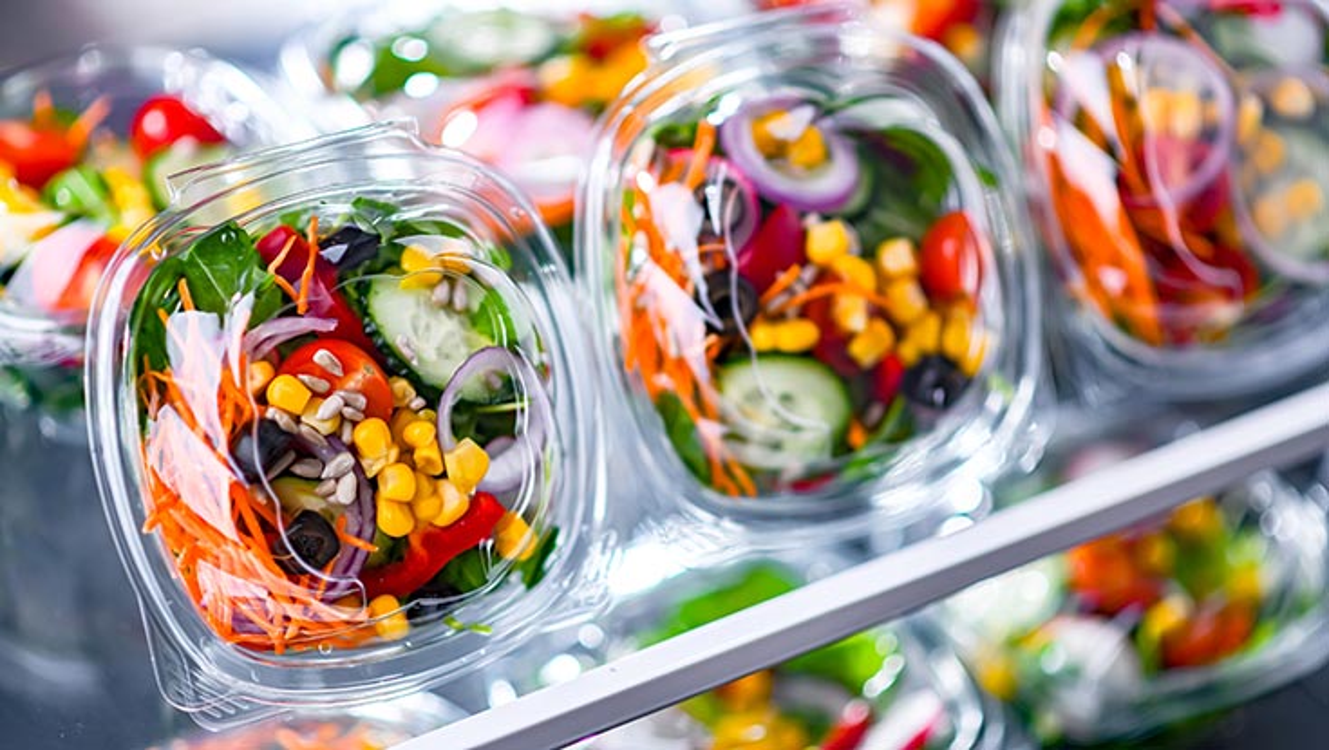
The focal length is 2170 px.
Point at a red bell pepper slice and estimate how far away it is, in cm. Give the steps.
Position in the image: (434, 550)
Edge pixels: (366, 595), (501, 505)
Apparent size = √((501 - 366)² + (595 - 505)²) = 162 px
Real size ≈ 4.4 cm
Depth = focal length × real size / apparent size = 2170 × 4.4 / 162 = 58.9 cm
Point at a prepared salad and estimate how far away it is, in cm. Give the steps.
Position in the image: (803, 259)
Edge pixels: (760, 24), (861, 497)
Apparent size = √((861 - 760)² + (497 - 24)²) = 484 px
Real size ≈ 14.6 cm
Depth = focal length × real size / apparent size = 2170 × 14.6 / 484 = 65.5 cm
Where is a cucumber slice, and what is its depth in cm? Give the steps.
Position in the image: (785, 411)
Edge pixels: (720, 389), (847, 429)
Apparent size = √((847 - 720)² + (429 - 389)²) = 133 px
Real size ≈ 4.0 cm
Depth = focal length × real size / apparent size = 2170 × 4.0 / 133 = 65.3 cm
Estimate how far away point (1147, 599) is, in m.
0.776
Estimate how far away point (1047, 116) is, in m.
0.719
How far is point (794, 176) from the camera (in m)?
0.653
